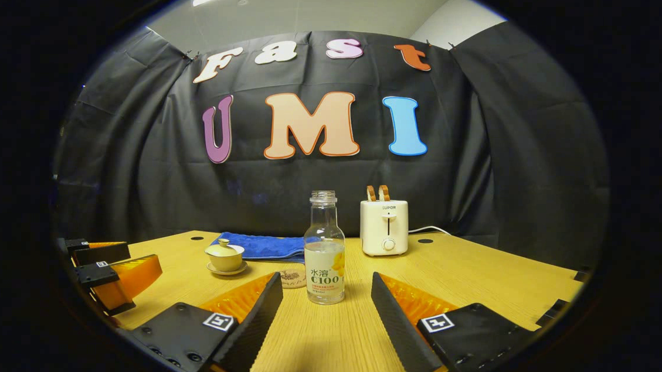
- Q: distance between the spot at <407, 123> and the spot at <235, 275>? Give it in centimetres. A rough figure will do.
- 82cm
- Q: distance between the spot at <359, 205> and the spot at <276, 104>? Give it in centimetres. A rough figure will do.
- 57cm
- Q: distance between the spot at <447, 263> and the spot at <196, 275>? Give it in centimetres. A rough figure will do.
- 64cm
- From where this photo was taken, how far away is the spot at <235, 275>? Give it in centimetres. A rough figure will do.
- 31cm
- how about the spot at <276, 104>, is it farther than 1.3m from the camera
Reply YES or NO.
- NO
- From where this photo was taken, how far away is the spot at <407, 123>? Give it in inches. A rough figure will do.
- 25in
